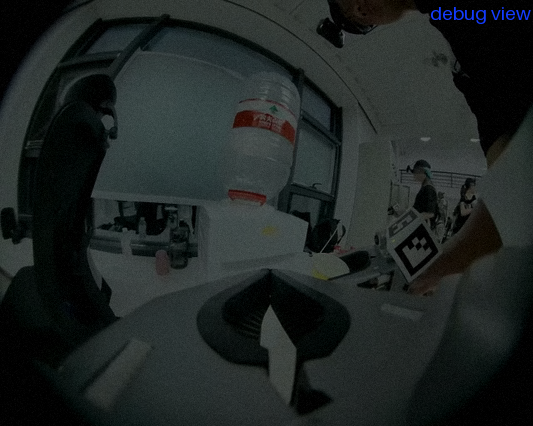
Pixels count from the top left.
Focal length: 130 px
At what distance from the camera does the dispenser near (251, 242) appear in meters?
0.276 m.
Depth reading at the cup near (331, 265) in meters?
0.222 m.
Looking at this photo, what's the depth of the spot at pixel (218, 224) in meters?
0.234 m.
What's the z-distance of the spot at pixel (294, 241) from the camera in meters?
0.359 m.
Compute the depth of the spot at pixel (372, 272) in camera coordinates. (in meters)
0.137 m.
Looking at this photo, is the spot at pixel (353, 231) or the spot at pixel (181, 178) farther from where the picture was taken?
The spot at pixel (353, 231).
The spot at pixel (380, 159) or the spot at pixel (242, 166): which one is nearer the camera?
The spot at pixel (242, 166).
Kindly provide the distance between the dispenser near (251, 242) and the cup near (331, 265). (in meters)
0.175 m.
